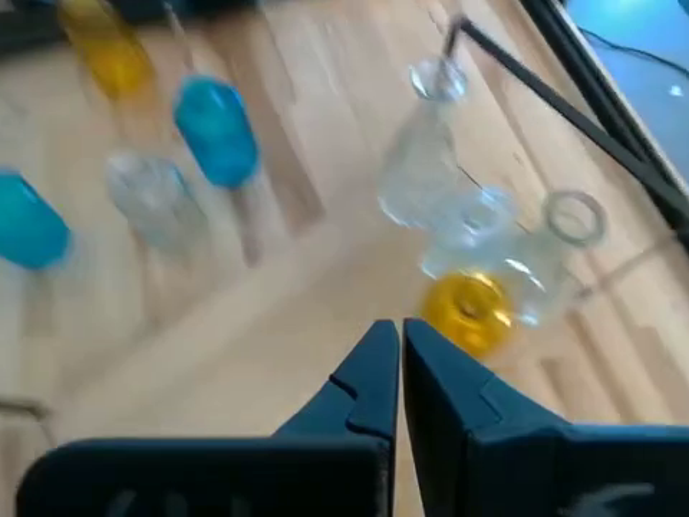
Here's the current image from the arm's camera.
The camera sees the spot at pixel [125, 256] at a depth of 457 mm.
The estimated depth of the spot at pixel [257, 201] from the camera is 477 mm.
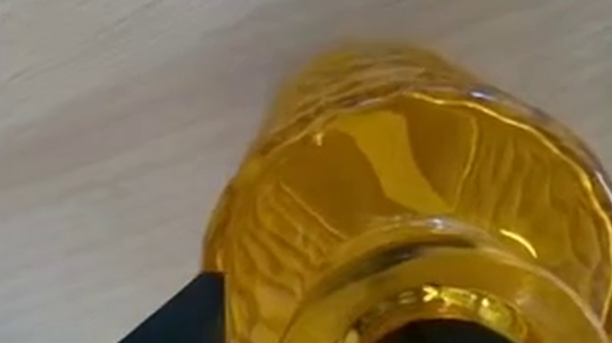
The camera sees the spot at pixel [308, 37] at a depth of 177 mm.
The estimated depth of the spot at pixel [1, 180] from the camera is 192 mm.
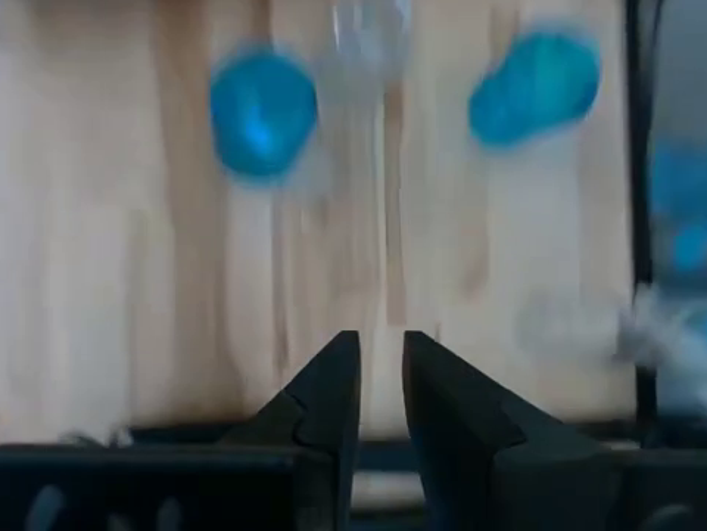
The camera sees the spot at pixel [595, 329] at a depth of 417 mm.
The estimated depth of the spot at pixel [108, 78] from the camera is 331 mm.
